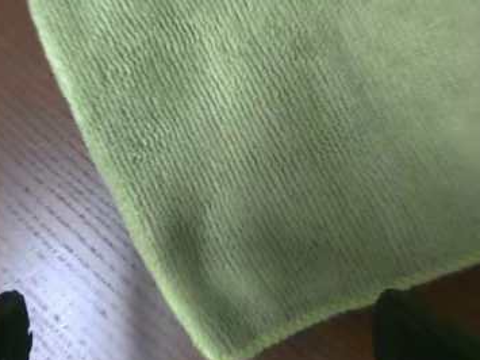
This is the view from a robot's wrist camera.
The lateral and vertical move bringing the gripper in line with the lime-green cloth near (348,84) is 4.8 centimeters right and 3.7 centimeters up.
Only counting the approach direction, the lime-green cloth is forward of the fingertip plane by 6.4 centimeters.
